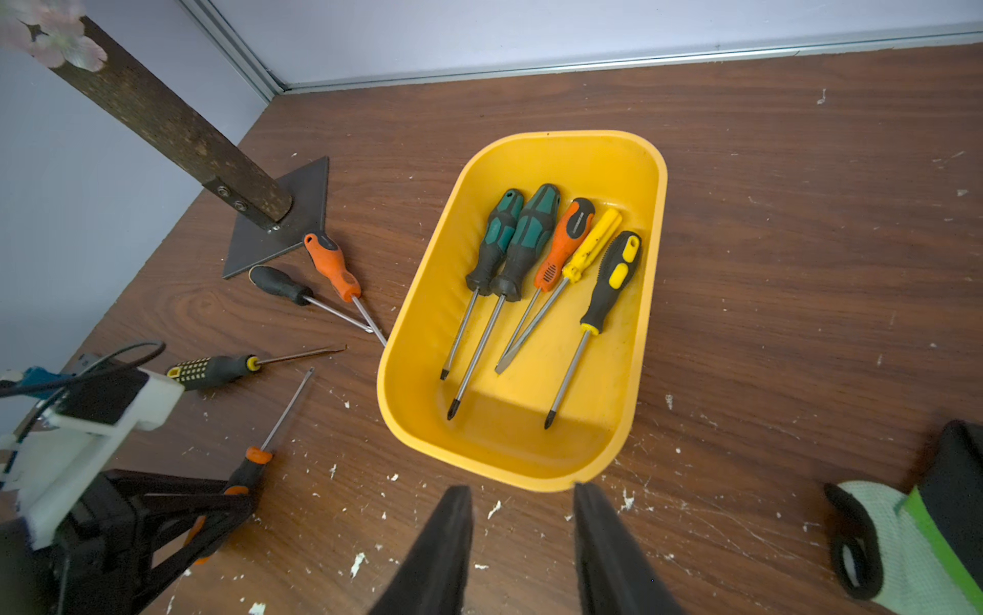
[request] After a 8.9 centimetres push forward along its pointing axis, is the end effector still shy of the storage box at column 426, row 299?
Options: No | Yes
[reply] Yes
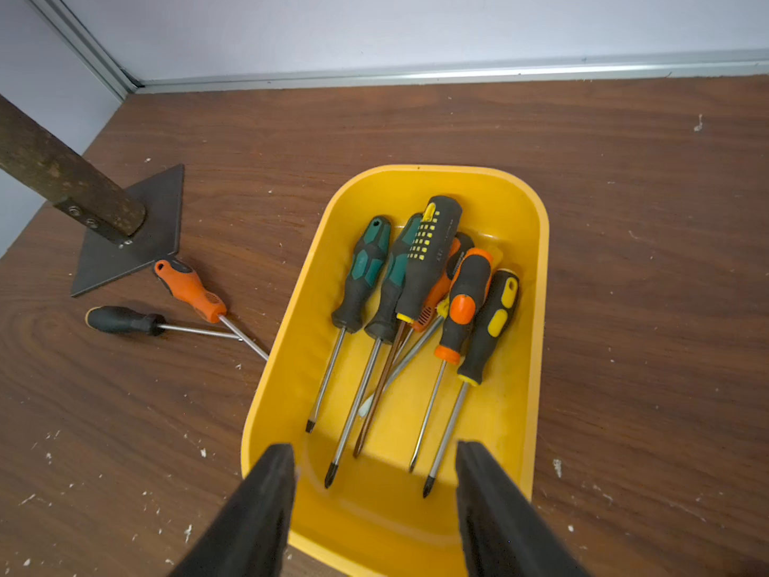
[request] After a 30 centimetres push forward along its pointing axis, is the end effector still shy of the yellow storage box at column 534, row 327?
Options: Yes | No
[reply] No
